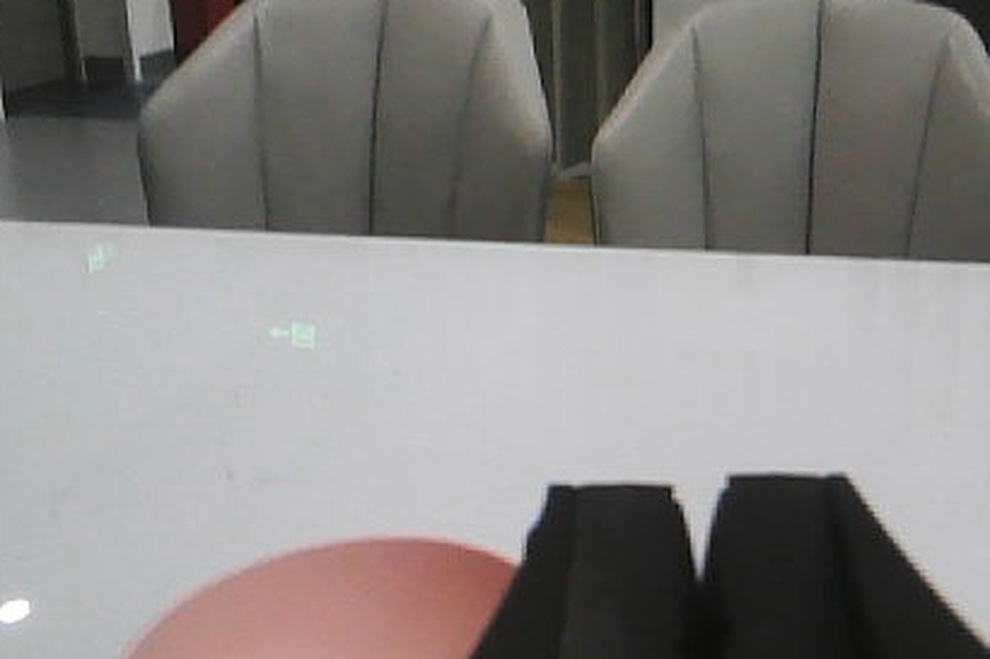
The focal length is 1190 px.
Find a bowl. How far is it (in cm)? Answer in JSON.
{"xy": [365, 628], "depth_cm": 41.4}
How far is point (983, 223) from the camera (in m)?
1.238
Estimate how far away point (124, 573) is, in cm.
50.1
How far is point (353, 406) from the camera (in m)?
0.660
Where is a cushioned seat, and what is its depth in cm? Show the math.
Location: (365, 102)
Edges: (159, 92), (545, 108)
Span in the image = √((545 - 159)² + (108 - 92)²) = 386 px
True span ≈ 43.9 cm
Depth = focal length × true span / span in the image = 1190 × 43.9 / 386 = 135.3 cm
